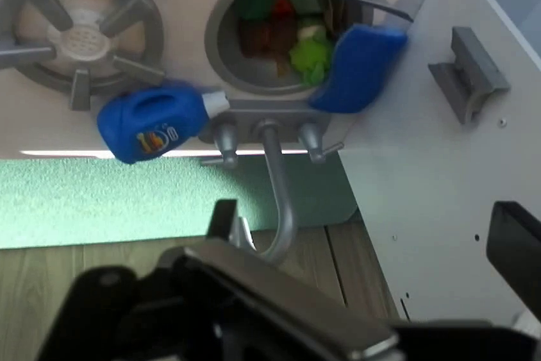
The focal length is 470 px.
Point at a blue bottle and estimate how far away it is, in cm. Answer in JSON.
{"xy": [153, 120], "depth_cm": 41.8}
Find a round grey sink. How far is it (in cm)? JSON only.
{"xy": [214, 40], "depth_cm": 40.9}
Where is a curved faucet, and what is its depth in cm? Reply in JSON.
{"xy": [281, 194], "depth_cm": 46.9}
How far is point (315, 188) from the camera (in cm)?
83.9
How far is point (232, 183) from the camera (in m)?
0.794
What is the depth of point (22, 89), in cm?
40.5
